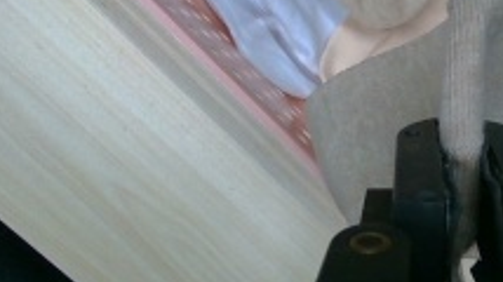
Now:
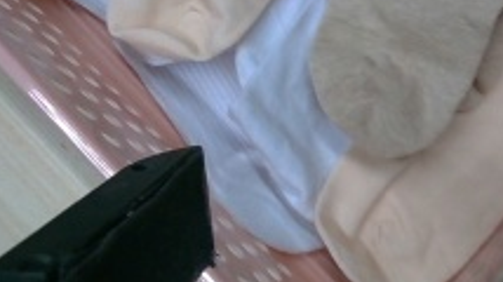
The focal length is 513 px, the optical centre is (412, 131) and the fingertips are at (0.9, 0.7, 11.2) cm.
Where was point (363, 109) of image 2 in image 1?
out of view
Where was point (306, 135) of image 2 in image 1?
[312, 6]
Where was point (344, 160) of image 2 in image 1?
[341, 28]
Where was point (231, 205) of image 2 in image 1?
[255, 60]
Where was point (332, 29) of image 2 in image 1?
out of view
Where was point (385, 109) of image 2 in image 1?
out of view
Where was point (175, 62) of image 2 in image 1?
out of view
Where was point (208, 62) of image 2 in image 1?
out of view
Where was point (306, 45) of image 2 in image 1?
out of view
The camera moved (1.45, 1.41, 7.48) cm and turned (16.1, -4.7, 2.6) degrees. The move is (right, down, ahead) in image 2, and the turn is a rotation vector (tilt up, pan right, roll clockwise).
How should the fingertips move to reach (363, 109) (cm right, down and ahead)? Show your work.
Same point in image 1: out of view, so can't triangulate
Estimated depth ≈ 23.1 cm
Right of the camera = (x − centre x) × depth / focal length = (363 − 412) × 23.1 / 513 = -2.2 cm
Down from the camera = (y − centre y) × depth / focal length = (109 − 131) × 23.1 / 513 = -1.0 cm
Offset = (right, down, depth) − fingertips = (-2.2, -1.0, 23.1) − (0.9, 0.7, 11.2) = (-3.1, -1.7, 11.9) cm
Is that point where the fingertips would close? no
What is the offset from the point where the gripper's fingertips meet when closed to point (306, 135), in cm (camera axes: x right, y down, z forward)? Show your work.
Same point in image 1: (312, 6)
Lens distortion: small
Corrected for the turn = (312, 6) rotated by (-16.1, 4.7, -2.6) degrees = (355, 157)
Shift in x = 355 − 306 = 49 px
Pixels from centre = 355 − 412 = -57 px
Depth = (focal length × move right − pixels from centre × move ahead) / shift = (513 × 1.45 − (-57) × 7.48) / 49 = (743.85 − (-426.36)) / 49 = 1170.21 / 49 = 23.9 cm
Right of the camera = (x − centre x) × depth / focal length = (306 − 412) × 23.9 / 513 = -4.9 cm
Down from the camera = (y − centre y) × depth / focal length = (135 − 131) × 23.9 / 513 = 0.2 cm
Offset = (right, down, depth) − fingertips = (-4.9, 0.2, 23.9) − (0.9, 0.7, 11.2) = (-5.8, -0.5, 12.7) cm
Is that point where the fingertips would close? no
